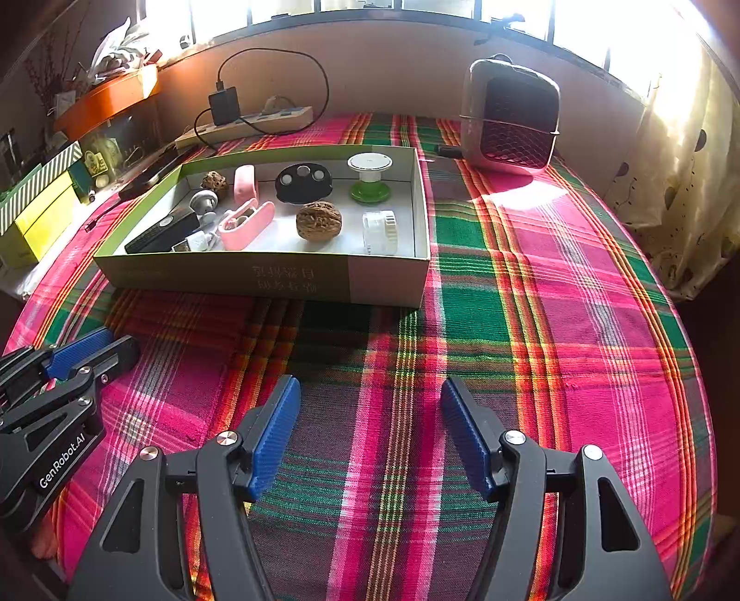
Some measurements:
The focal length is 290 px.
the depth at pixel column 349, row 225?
0.196m

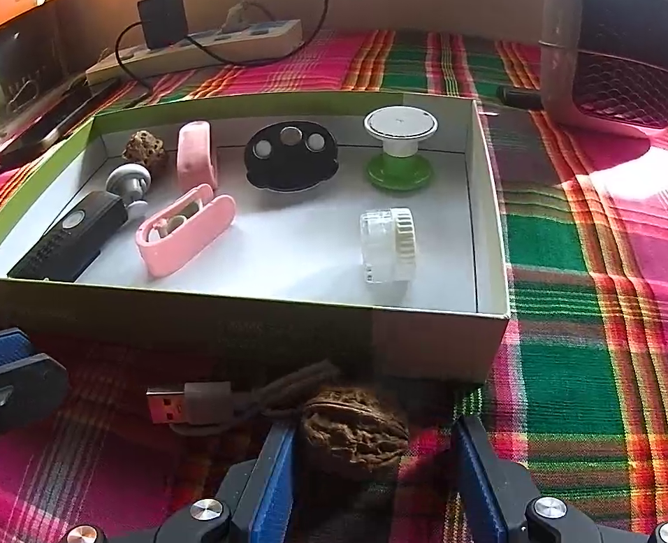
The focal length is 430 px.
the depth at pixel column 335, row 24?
0.466m

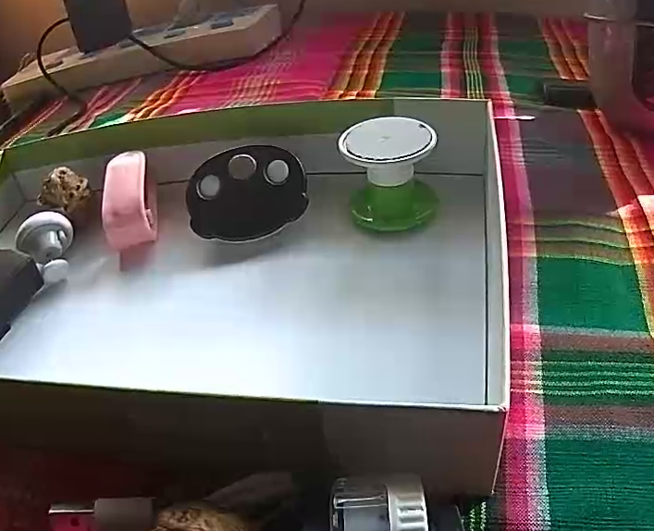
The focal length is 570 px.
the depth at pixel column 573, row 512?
0.116m

